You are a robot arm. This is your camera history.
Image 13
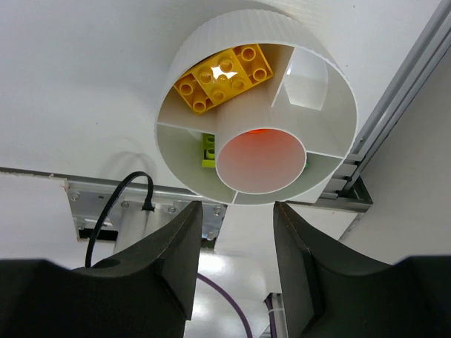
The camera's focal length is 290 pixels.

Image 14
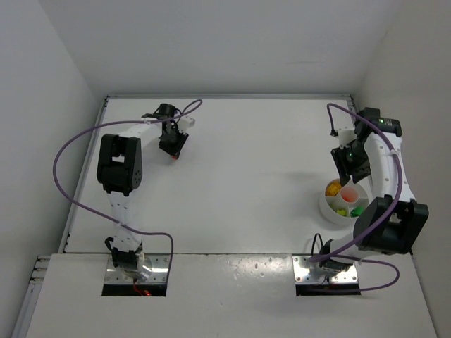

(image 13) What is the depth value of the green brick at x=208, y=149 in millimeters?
about 255 mm
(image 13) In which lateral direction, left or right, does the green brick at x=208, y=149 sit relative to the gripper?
left
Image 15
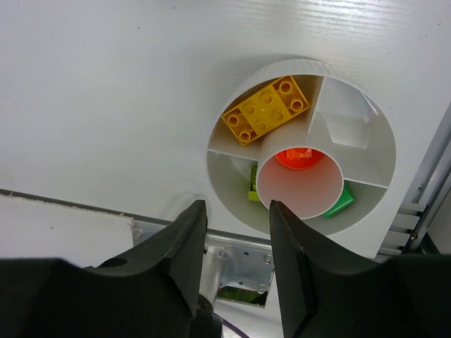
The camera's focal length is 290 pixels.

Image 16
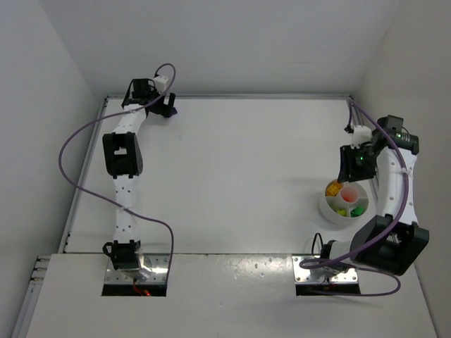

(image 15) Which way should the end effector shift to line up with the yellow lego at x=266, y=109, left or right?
right
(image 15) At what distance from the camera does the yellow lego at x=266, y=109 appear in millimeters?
about 227 mm
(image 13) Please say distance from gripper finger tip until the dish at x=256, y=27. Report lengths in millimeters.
about 114 mm
